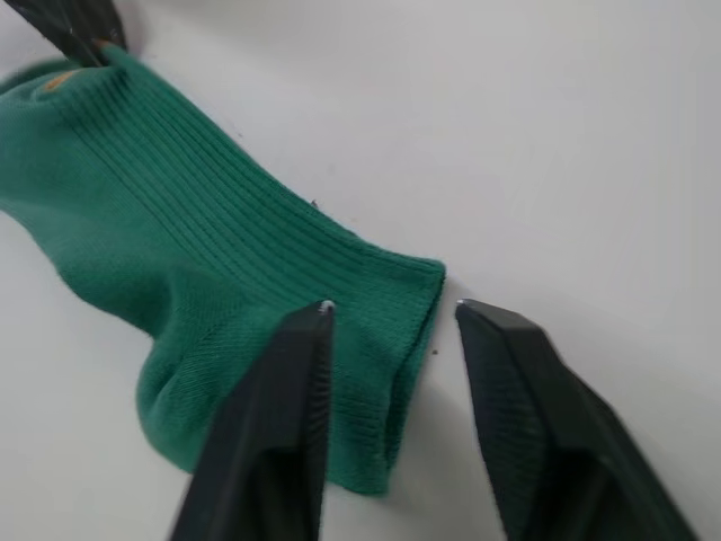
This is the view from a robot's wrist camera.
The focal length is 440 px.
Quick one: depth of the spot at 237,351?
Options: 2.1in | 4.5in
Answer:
4.5in
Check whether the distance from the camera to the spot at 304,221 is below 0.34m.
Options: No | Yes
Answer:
Yes
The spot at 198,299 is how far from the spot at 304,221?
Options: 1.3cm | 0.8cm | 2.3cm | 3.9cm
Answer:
3.9cm
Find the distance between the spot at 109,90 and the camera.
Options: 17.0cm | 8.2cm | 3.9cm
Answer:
17.0cm
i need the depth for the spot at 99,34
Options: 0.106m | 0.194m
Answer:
0.194m
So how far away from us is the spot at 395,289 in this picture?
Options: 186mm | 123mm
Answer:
123mm
